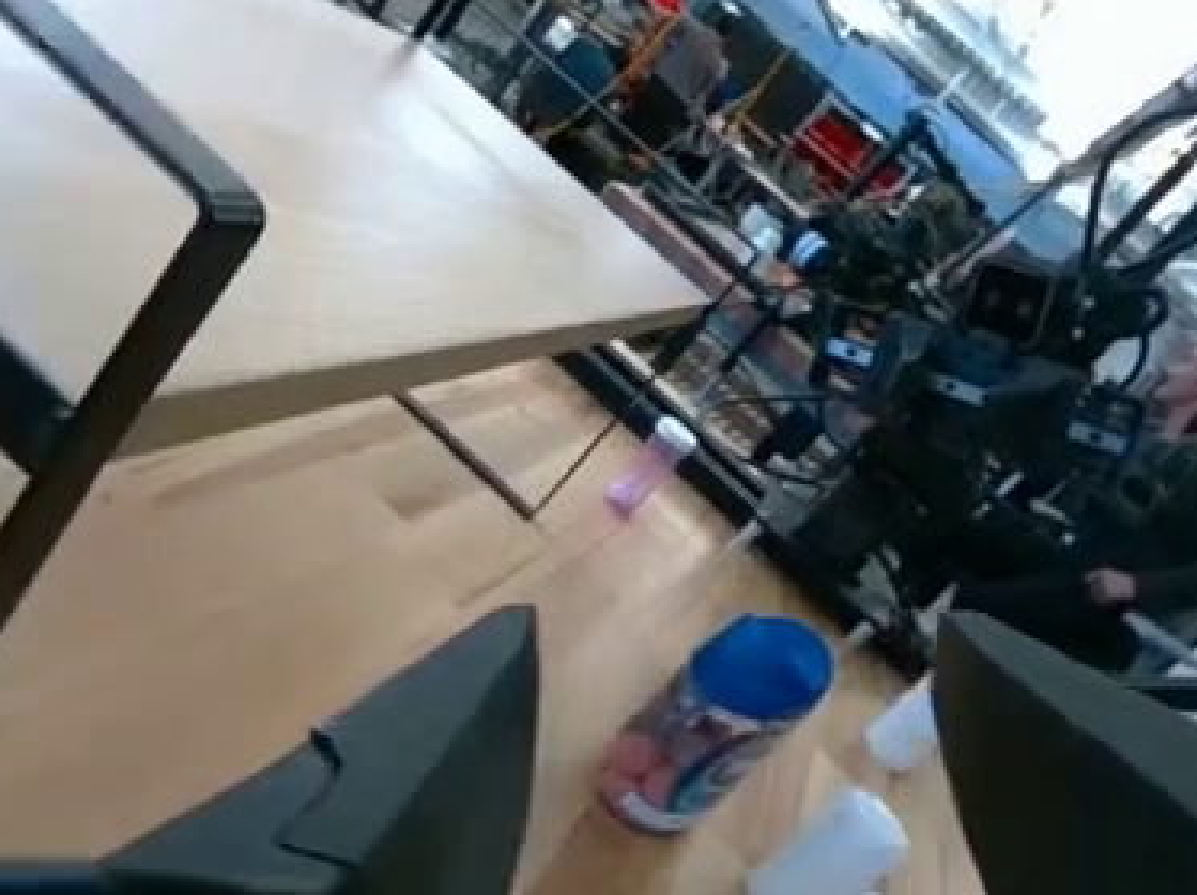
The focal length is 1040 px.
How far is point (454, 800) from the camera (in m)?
0.07
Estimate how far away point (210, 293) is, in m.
0.12
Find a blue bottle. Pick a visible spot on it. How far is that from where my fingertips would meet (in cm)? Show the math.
Where the fingertips would meet: pixel (757, 661), depth ~ 11.0 cm
Blue bottle: pixel (720, 726), depth ~ 37.1 cm
Ahead = object depth - fingertip depth = 37.1 - 11.0 = 26.1 cm
Right of the fingertips ~ 1.1 cm
Down from the fingertips ~ 6.9 cm
Straight-line distance = sqrt(ahead**2 + right**2 + down**2) = sqrt(26.1**2 + 1.1**2 + 6.9**2) = 27.0 cm
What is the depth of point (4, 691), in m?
0.26
